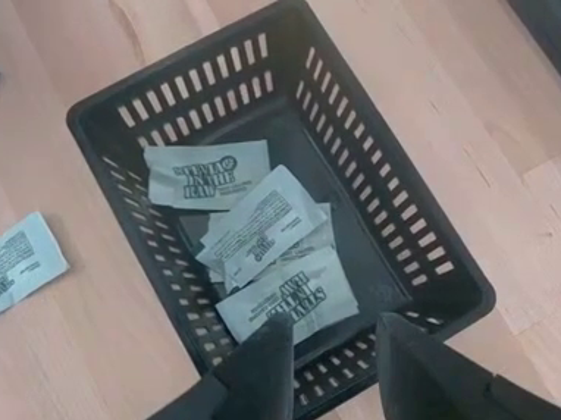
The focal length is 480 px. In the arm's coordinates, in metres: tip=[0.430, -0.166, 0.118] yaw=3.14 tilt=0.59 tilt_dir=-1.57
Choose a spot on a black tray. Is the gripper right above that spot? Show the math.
Black tray: at (260, 82)
Going straight down, the gripper lands at: (306, 361)
Offset right in the image ≈ -0.022 m
Offset up in the image ≈ 0.134 m
Image right, in the arm's axes = (cos(yaw), sin(yaw)) = (cos(3.14), sin(3.14)) = (-1.000, 0.002)
Image up, in the arm's axes = (-sin(yaw), cos(yaw)) = (-0.002, -1.000)
Move = offset right × image right + offset up × image up = -0.022 × (-1.000, 0.002) + 0.134 × (-0.002, -1.000) = (0.022, -0.134) m
New position = tip + move = (0.430, -0.166) + (0.022, -0.134) = (0.452, -0.300) m
Distance to move = √(0.022² + (-0.134)²) = 0.136 m
Lined up (within 0.02 m)? 0.136 ≥ 0.02, so no
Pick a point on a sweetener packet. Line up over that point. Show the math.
Sweetener packet: at (204, 176)
Going straight down, the gripper lands at: (306, 361)
Offset right in the image ≈ -0.050 m
Offset up in the image ≈ 0.090 m
Image right, in the arm's axes = (cos(yaw), sin(yaw)) = (cos(3.14), sin(3.14)) = (-1.000, 0.002)
Image up, in the arm's axes = (-sin(yaw), cos(yaw)) = (-0.002, -1.000)
Move = offset right × image right + offset up × image up = -0.050 × (-1.000, 0.002) + 0.090 × (-0.002, -1.000) = (0.050, -0.090) m
New position = tip + move = (0.430, -0.166) + (0.050, -0.090) = (0.480, -0.256) m
Distance to move = √(0.050² + (-0.090)²) = 0.103 m
Lined up before the move (within 0.02 m)? 0.103 ≥ 0.02, so no
